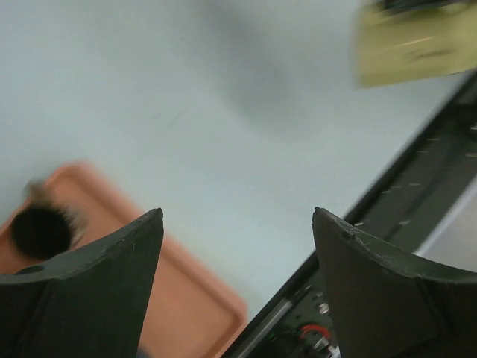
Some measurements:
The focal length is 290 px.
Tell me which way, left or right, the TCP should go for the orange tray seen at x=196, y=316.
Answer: left
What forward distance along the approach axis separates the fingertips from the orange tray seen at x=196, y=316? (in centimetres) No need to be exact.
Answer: 4 centimetres
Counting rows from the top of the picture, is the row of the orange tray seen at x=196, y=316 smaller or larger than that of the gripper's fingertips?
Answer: larger
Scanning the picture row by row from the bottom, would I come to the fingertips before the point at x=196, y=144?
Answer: yes
